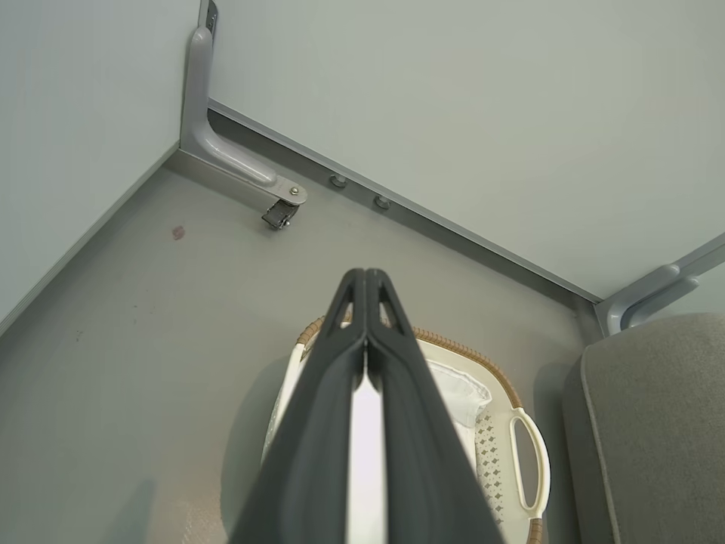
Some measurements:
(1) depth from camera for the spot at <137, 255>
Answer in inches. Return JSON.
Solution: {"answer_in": 19.8}
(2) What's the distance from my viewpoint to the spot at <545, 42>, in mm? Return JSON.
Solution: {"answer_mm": 480}
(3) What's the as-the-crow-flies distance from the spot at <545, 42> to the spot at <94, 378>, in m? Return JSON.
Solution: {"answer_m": 0.702}
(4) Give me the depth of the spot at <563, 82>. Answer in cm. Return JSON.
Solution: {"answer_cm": 51.6}
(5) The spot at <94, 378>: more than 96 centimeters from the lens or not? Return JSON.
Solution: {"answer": false}
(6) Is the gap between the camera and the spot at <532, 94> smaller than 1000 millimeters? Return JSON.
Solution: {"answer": true}
